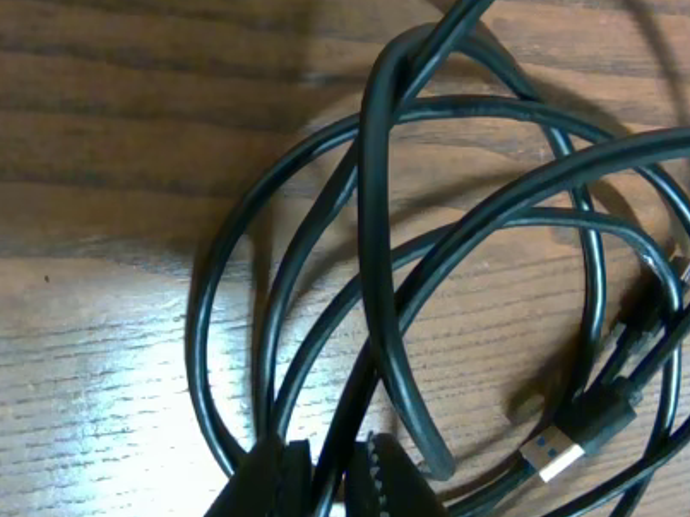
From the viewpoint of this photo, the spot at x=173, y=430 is 13 centimetres away.
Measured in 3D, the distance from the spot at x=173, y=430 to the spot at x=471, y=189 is 9 centimetres.
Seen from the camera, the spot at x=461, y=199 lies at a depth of 14 centimetres.
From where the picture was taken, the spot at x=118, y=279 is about 12 centimetres away.
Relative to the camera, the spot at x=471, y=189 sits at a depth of 14 centimetres.
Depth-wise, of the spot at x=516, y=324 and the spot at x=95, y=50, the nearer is the spot at x=95, y=50.
